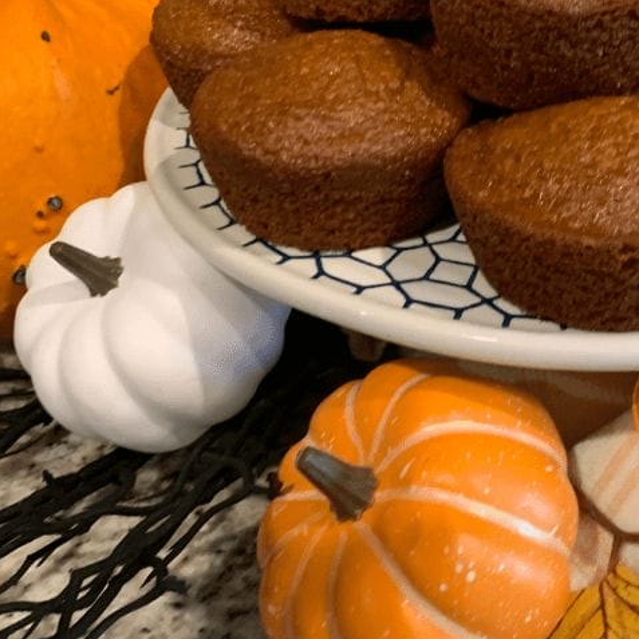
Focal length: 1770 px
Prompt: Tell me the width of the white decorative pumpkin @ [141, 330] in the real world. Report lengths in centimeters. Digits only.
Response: 6.8

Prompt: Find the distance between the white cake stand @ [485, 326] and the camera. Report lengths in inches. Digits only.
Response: 16.4

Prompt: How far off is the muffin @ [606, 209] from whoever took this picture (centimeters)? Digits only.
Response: 41.3

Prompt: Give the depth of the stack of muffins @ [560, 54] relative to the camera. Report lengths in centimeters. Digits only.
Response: 43.0

